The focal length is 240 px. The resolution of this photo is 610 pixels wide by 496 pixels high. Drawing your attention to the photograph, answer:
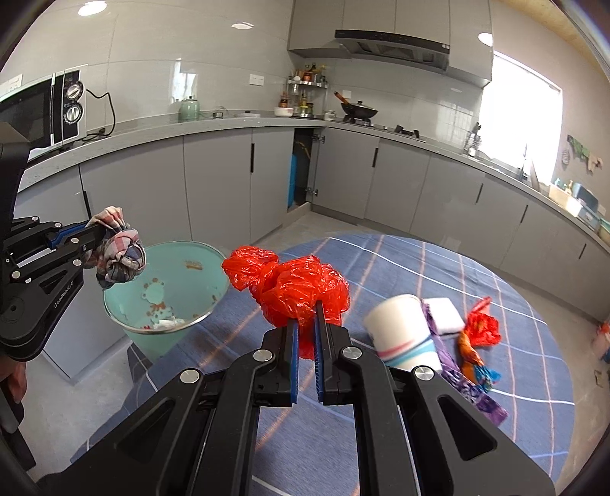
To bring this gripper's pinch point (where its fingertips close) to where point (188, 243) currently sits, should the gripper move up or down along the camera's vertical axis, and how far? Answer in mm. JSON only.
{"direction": "up", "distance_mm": 49}

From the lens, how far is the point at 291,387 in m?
0.064

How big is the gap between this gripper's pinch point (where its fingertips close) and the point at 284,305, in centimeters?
2.5

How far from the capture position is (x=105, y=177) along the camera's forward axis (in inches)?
19.05

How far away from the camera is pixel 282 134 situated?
1219 millimetres

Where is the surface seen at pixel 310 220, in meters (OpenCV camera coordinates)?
(0.067, -0.236, 1.867)

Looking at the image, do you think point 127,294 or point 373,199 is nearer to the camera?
point 127,294

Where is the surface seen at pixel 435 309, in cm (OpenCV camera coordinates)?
(17.4, 7.7, 26.6)

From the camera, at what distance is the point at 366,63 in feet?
5.360

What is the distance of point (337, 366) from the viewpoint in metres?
0.071

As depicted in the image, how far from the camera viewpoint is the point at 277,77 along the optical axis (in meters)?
1.691

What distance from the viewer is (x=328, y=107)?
2013 mm

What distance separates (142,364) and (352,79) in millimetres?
2478

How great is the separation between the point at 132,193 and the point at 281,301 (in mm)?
747

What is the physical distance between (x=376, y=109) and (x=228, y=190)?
1654mm

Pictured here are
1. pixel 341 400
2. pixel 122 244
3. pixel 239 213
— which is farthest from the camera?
pixel 239 213

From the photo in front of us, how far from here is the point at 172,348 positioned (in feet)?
0.684

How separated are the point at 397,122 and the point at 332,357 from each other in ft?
7.438

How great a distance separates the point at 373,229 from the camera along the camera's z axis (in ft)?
6.008

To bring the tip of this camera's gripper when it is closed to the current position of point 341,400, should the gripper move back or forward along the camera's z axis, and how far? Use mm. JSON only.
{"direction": "back", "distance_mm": 68}

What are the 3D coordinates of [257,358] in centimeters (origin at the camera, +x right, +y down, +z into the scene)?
(-1.5, 3.7, 7.3)

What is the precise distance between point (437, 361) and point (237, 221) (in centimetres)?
111.6

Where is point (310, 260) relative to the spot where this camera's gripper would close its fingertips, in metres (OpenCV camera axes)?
(0.004, -0.030, 0.008)

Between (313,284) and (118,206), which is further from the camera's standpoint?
(118,206)

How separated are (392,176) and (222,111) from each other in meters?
1.278

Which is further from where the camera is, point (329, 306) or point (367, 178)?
point (367, 178)

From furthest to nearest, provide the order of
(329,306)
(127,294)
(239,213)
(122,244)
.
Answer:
(239,213)
(127,294)
(122,244)
(329,306)
